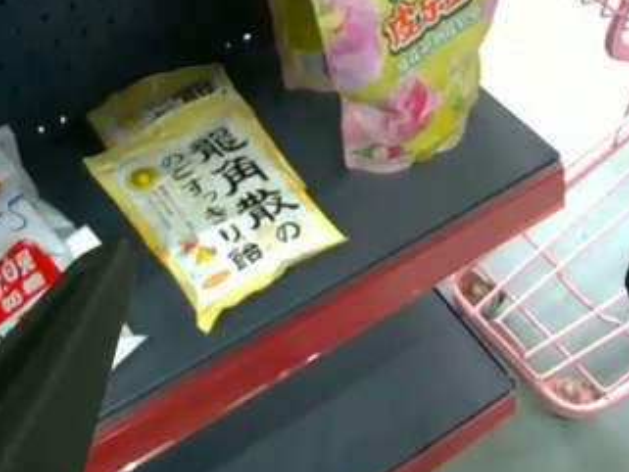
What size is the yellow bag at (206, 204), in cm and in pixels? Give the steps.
Actual size ≈ 13.4 cm
Endpoints: (149, 245), (281, 153)
Size in the image = √((281 - 149)² + (245 - 153)²) = 161 px
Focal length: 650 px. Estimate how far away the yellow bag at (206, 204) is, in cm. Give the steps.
Depth = focal length × actual size / size in the image = 650 × 13.4 / 161 = 54.1 cm
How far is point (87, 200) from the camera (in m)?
0.541
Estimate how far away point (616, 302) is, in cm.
104.0
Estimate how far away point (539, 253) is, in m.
1.073
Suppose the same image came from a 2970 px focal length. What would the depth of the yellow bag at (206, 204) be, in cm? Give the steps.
Depth = focal length × actual size / size in the image = 2970 × 13.4 / 161 = 247.2 cm
